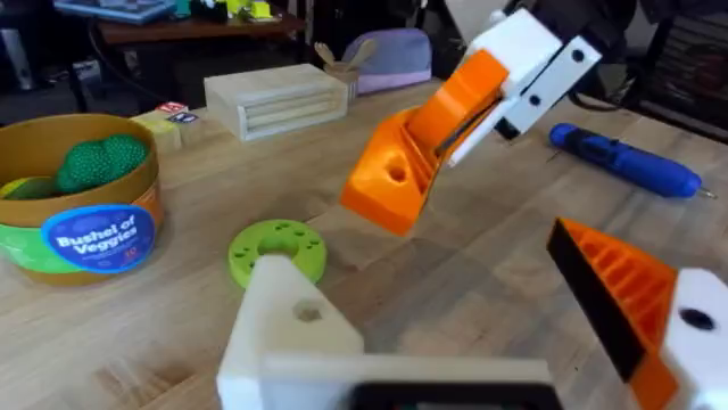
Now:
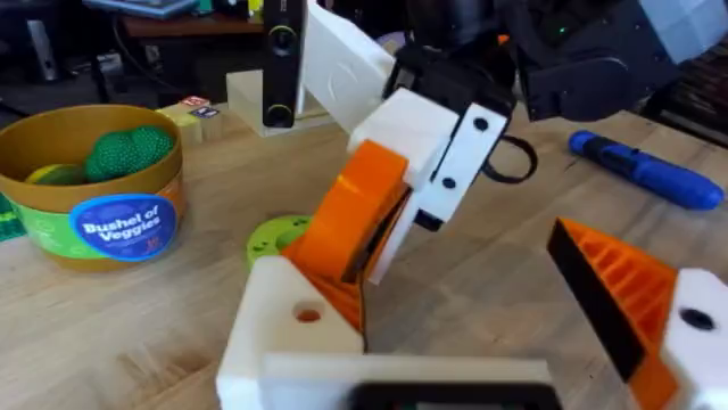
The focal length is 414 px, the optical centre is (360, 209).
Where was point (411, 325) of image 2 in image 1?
[396, 325]
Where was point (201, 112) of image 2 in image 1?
[179, 118]
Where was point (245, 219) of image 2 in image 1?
[226, 225]
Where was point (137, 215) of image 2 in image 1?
[112, 226]
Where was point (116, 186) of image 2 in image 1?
[90, 197]
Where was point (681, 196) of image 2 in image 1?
[660, 185]
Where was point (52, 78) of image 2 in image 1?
[29, 87]
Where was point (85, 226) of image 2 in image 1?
[59, 239]
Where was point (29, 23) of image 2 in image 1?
[3, 32]
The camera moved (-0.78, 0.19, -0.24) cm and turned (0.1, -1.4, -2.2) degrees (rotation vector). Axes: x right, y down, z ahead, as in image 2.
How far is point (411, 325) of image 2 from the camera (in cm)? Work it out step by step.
In image 1: (396, 325)
Lens distortion: small
With the camera's turn undone = (396, 325) rotated by (-0.1, 1.4, 2.2) degrees = (402, 328)
Disparity in x = 402 - 411 = -9 px, too small to triangulate
Depth by eye ≈ 36.3 cm
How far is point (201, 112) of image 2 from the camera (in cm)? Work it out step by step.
In image 1: (179, 118)
Lens distortion: small
With the camera's turn undone = (179, 118) rotated by (-0.1, 1.4, 2.2) degrees = (195, 113)
Disparity in x = 195 - 201 = -6 px, too small to triangulate
Depth by eye ≈ 57.4 cm
